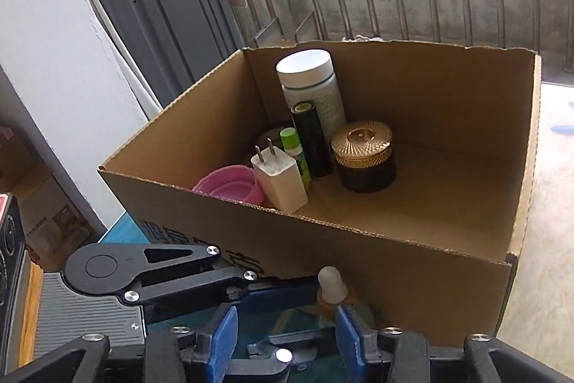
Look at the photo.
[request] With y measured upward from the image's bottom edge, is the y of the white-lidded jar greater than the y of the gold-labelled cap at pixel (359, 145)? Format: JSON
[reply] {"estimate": "yes"}
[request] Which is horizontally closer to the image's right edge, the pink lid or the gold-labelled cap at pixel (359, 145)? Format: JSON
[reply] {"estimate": "the gold-labelled cap"}
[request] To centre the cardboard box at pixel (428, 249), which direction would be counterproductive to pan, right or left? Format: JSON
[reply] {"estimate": "left"}
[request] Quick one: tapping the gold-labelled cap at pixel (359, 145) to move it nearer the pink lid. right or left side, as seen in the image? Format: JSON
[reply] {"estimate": "right"}
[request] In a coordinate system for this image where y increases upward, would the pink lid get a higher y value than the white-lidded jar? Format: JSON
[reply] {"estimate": "no"}
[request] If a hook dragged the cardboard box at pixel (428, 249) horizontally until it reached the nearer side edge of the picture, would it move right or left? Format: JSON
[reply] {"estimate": "right"}
